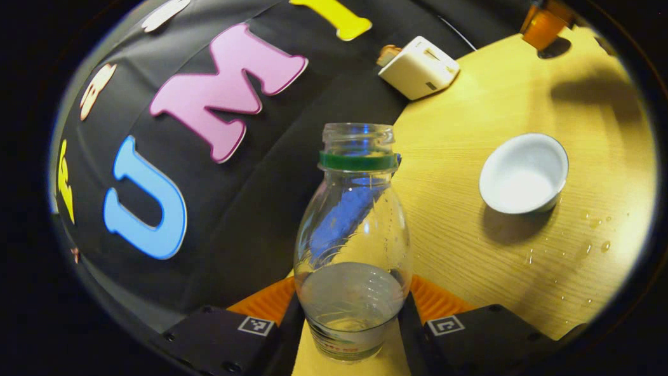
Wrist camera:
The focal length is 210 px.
Question: How far into the scene is the point at (x=436, y=126), counting from the camera?
Answer: 0.382 m

Question: The point at (x=389, y=66) is how far from the camera?
Answer: 0.465 m

Question: Need depth of the point at (x=279, y=167) from the camera.
Answer: 0.493 m

Question: Estimate the camera's range to the point at (x=359, y=217).
Answer: 0.081 m

Question: What's the distance to the point at (x=300, y=211) from the camera position?
Answer: 0.537 m

Question: Can you see whether the point at (x=389, y=109) or the point at (x=329, y=295) is farther from the camera?
Answer: the point at (x=389, y=109)

Question: Distance between the point at (x=359, y=217) and the point at (x=389, y=109) please
Answer: 0.598 m

Question: The point at (x=279, y=167) to the point at (x=329, y=295), how far?
Answer: 0.447 m

